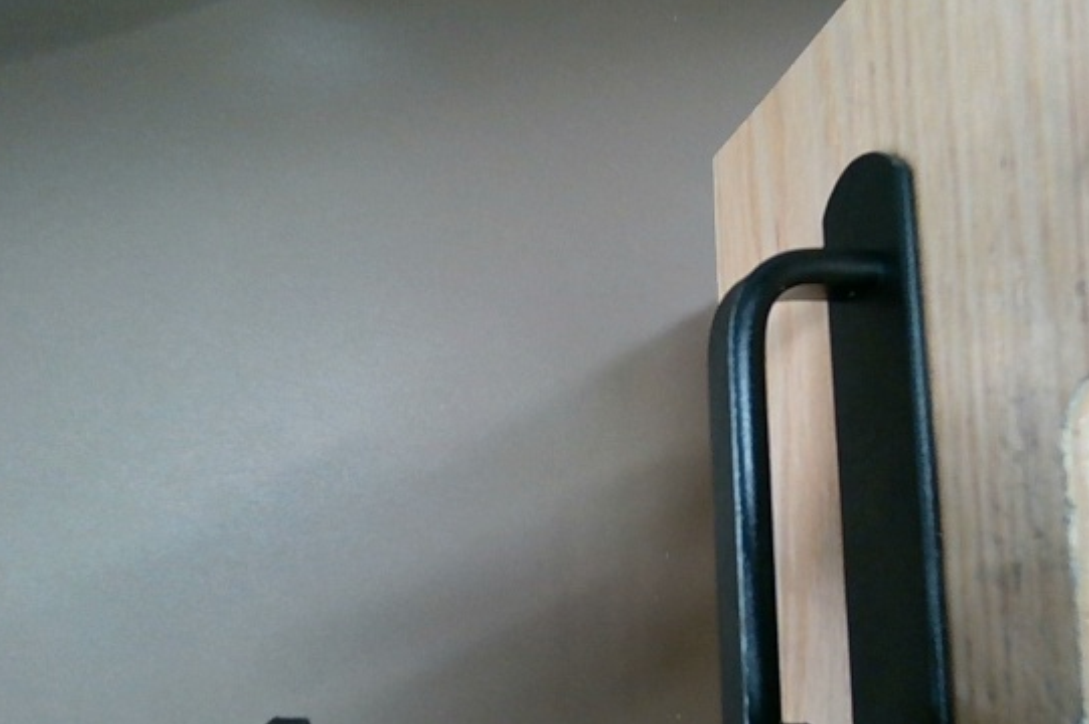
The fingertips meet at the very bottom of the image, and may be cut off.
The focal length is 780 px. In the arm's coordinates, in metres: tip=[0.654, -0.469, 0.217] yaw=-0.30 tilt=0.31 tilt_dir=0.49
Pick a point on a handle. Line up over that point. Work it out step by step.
Handle: at (747, 618)
Spot straight below the gripper: (464, 578)
Error right in the image: about 0.032 m
Error up in the image: about 0.020 m, ignoring height (the point only appears below the landing spot because of the viewpoint)
Image right, in the arm's axes = (cos(yaw), sin(yaw)) = (cos(-0.30), sin(-0.30)) = (0.955, -0.296)
Image up, in the arm's axes = (-sin(yaw), cos(yaw)) = (0.296, 0.955)
Move = error right * image right + error up * image up = 0.032 * (0.955, -0.296) + 0.020 * (0.296, 0.955) = (0.036, 0.010) m
Target = tip + move = (0.654, -0.469) + (0.036, 0.010) = (0.690, -0.459) m
Length of the move = sqrt(0.036^2 + 0.010^2) = 0.037 m
Lined up before moving (within 0.02 m)? 0.037 >= 0.02, so no
